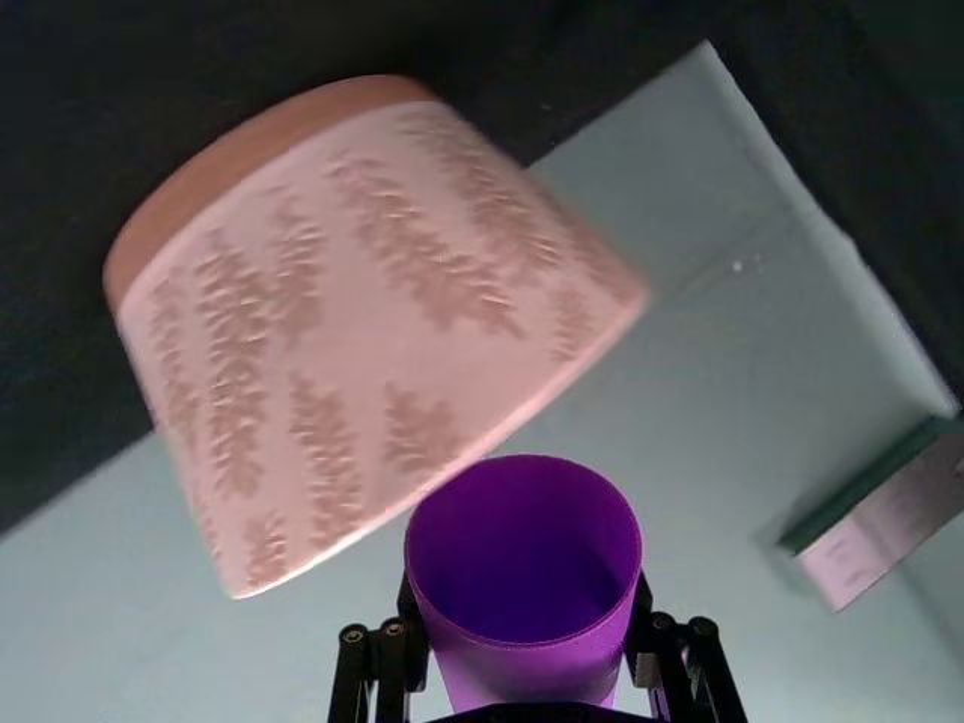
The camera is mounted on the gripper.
What's the actual width across the white leaf-patterned bowl? -> I'd estimate 9.7 centimeters.
Which is closer to where the photo was taken from, the white leaf-patterned bowl or the small purple plastic tumbler-type cup? -> The white leaf-patterned bowl is the nearer one.
